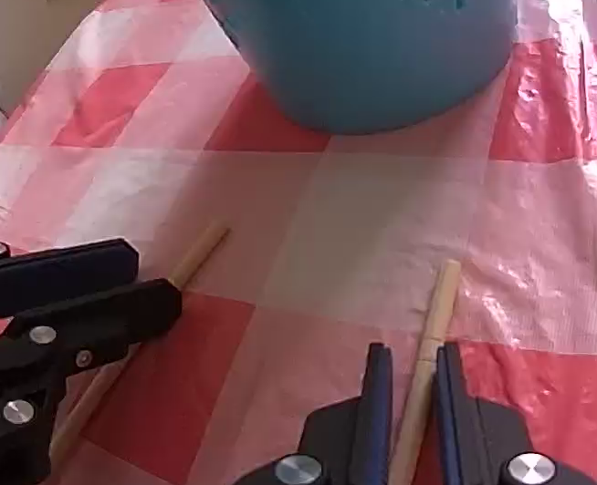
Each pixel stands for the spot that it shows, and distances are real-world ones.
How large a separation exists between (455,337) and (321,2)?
3.65 inches

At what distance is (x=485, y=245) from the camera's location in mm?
141

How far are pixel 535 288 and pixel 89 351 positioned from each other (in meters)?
0.12

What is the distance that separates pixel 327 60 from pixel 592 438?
0.404 feet

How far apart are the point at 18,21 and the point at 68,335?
3.998ft

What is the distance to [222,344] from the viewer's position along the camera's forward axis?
0.521 feet

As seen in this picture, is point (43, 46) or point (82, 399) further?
point (43, 46)

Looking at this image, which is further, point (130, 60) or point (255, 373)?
point (130, 60)

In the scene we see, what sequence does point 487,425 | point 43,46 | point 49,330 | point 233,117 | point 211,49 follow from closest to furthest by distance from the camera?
point 487,425 → point 49,330 → point 233,117 → point 211,49 → point 43,46

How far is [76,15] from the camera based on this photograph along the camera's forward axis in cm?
121.8

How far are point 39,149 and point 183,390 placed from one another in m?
0.18

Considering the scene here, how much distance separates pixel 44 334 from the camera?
13.0 centimetres

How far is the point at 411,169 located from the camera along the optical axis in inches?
6.55

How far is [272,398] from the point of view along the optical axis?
0.468 feet

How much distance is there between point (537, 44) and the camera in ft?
0.57

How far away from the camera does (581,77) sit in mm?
158

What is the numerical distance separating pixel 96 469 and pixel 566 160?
0.543ft

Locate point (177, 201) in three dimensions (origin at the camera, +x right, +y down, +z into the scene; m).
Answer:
(-0.045, -0.014, 0.203)

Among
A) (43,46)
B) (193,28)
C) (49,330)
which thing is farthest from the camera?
(43,46)

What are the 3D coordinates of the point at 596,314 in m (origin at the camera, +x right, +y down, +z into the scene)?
(0.069, 0.018, 0.118)

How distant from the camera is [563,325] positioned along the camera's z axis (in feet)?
0.40

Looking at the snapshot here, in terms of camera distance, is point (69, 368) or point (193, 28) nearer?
point (69, 368)

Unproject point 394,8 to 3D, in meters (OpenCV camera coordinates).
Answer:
(0.024, -0.063, 0.140)
